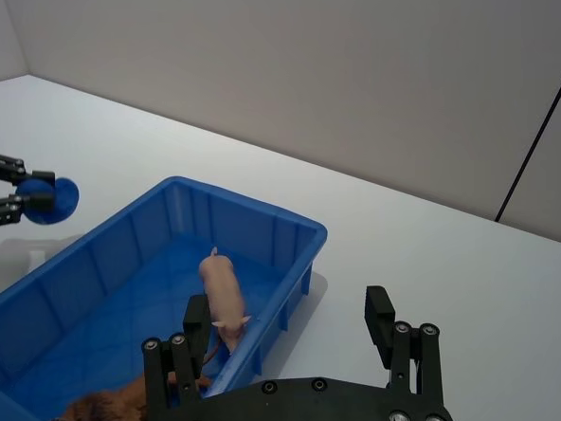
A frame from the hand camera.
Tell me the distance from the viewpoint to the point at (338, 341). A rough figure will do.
32 cm
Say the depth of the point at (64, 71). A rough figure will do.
76 cm
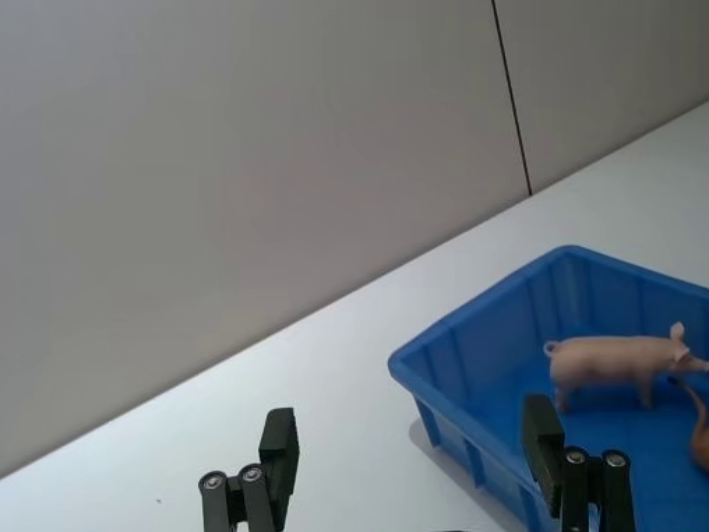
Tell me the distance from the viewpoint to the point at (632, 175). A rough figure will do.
63 cm
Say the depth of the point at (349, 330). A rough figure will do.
53 cm
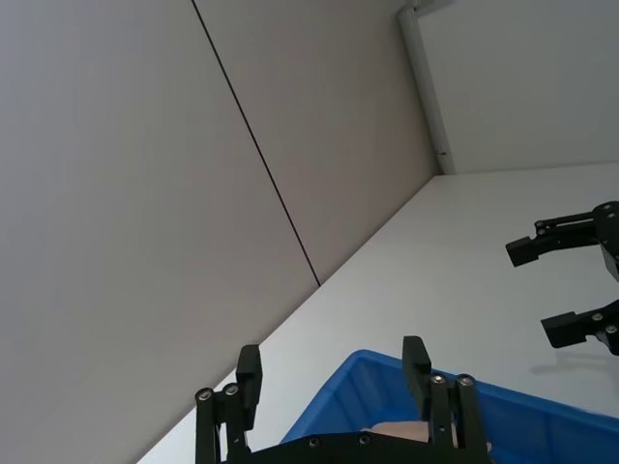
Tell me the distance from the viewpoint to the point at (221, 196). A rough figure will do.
51 cm
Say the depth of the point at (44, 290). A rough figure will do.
37 cm
